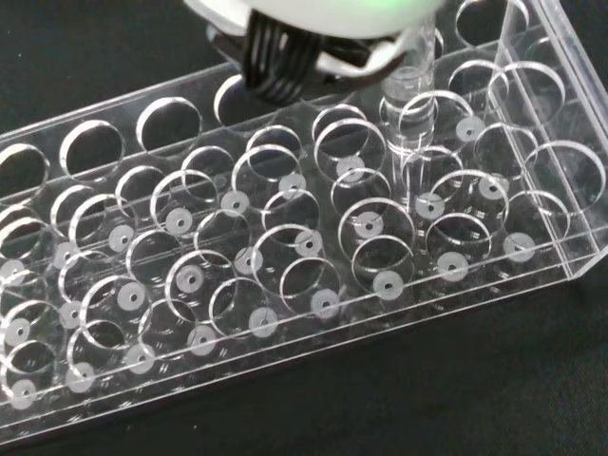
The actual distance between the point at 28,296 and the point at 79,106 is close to 9.2 centimeters.
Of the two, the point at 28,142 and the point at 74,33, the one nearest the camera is the point at 28,142.
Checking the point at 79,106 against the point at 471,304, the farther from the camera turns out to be the point at 79,106.
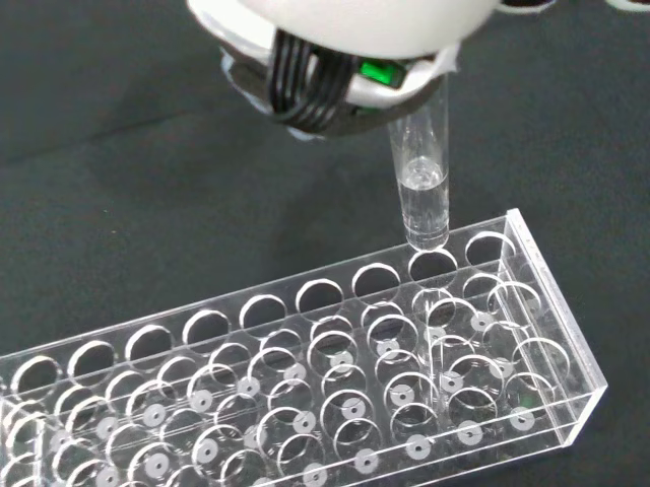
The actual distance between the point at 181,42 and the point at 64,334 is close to 23.5 centimeters.
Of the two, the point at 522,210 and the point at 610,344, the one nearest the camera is the point at 610,344.
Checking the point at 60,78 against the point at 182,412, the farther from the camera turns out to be the point at 60,78.
